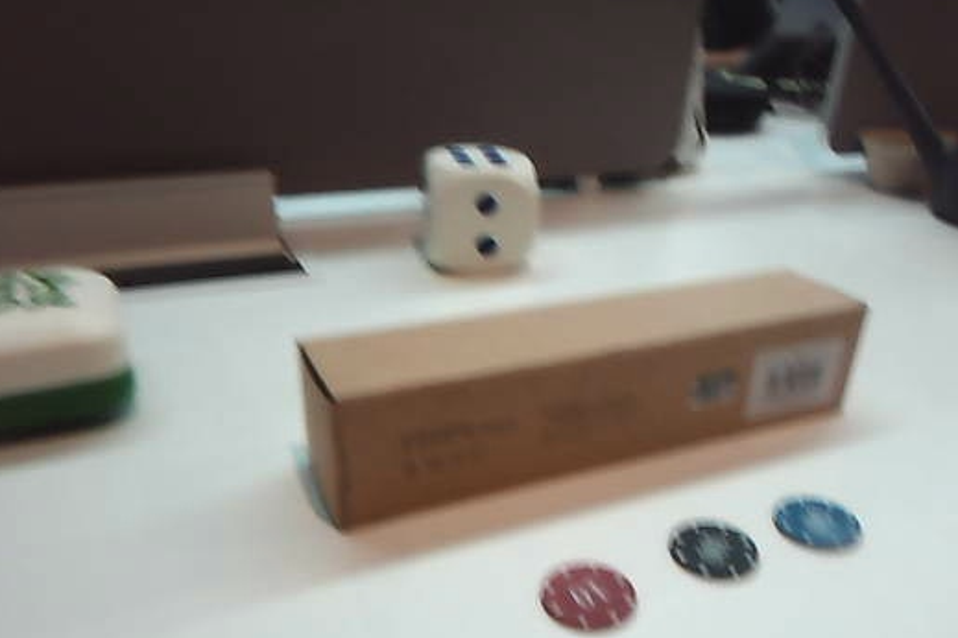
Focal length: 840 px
The estimated distance from the black chip @ (717,550) to the box @ (574,391) is 10 cm.
